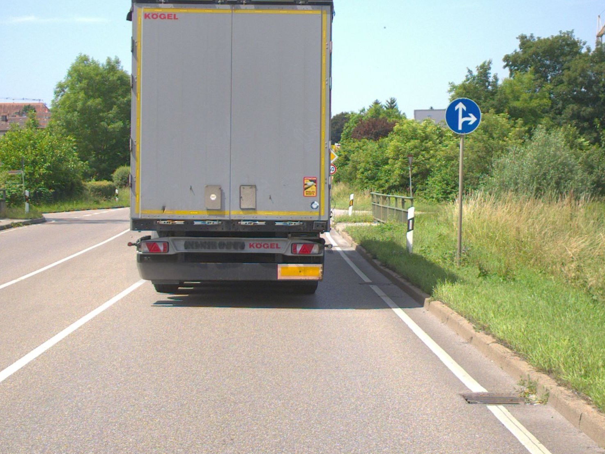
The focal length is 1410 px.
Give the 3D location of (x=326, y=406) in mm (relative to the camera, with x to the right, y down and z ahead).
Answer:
(171, 1258, 9956)

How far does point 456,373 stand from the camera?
469 inches

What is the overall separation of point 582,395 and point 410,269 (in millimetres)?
14181

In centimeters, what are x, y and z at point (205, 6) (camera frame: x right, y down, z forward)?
(-119, -268, 1725)

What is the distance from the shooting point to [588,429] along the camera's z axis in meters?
8.88

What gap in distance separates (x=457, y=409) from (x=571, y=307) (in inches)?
218

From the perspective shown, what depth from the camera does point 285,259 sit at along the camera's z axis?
18326 mm

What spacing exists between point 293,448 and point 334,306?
966 cm

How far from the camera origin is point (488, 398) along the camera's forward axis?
10.4m

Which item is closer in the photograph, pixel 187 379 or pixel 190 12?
pixel 187 379

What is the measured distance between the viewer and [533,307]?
51.7 ft

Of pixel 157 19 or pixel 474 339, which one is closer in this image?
pixel 474 339

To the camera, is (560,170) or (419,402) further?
(560,170)

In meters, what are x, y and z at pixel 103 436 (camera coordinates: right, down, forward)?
(-1.22, 1.28, 8.63)

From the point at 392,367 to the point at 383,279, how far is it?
1207cm

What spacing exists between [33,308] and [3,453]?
9607 mm

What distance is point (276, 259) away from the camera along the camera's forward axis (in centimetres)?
1858

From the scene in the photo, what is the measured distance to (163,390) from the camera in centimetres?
1073

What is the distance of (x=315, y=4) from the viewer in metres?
17.3

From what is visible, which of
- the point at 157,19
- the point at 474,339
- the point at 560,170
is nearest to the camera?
the point at 474,339

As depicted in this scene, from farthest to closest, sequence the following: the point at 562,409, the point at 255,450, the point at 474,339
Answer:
the point at 474,339 → the point at 562,409 → the point at 255,450

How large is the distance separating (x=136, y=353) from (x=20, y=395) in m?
2.65

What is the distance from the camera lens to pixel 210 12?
17248mm
